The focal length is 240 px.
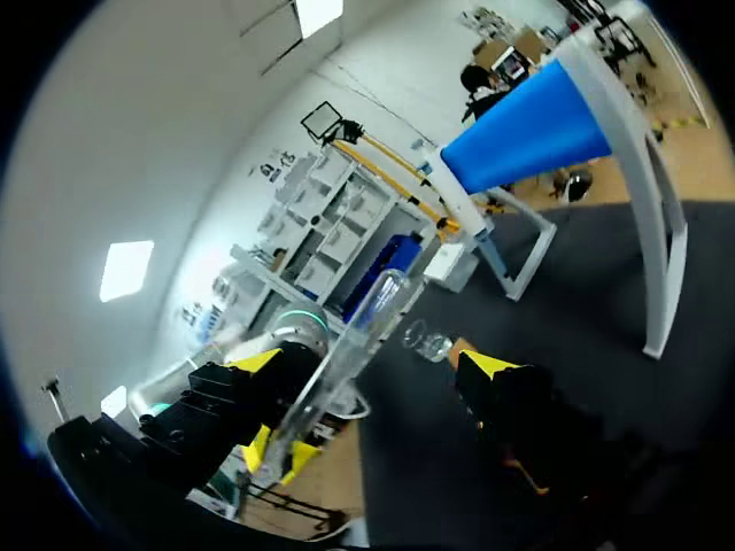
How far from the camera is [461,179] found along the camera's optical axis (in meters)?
0.285

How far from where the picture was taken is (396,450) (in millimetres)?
369

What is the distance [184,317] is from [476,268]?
3.184 metres

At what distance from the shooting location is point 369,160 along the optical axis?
7.339 ft

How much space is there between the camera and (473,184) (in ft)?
0.875

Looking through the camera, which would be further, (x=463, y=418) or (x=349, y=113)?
(x=349, y=113)

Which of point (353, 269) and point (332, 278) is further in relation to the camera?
point (353, 269)

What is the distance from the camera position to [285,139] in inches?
86.28

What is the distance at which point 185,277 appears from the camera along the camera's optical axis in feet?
7.393

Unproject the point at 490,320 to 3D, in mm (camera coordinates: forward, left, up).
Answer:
(406, -221, -99)

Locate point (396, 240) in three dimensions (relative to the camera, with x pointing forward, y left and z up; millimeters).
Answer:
(2216, -224, 253)

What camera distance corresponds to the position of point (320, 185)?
6.132 ft

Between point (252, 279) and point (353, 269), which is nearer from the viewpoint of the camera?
point (252, 279)

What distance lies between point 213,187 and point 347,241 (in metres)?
1.774

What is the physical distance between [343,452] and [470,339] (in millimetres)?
2087

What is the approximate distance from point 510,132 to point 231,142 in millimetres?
2658

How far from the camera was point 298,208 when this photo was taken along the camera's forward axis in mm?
1840

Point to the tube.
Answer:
(357, 333)
